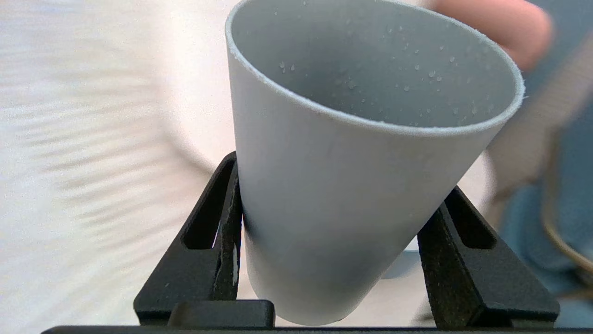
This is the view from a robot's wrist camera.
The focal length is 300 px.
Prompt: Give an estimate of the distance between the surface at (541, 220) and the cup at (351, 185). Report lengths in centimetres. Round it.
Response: Approximately 77 centimetres.

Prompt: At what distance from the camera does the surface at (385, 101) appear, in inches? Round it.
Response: Depth: 5 inches.

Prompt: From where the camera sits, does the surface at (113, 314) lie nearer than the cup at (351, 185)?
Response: No

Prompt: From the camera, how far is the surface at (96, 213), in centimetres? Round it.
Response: It's roughly 24 centimetres from the lens.

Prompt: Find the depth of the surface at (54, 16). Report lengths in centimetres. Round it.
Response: I'd estimate 42 centimetres.

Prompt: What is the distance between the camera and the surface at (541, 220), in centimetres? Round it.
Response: 63 centimetres or so.

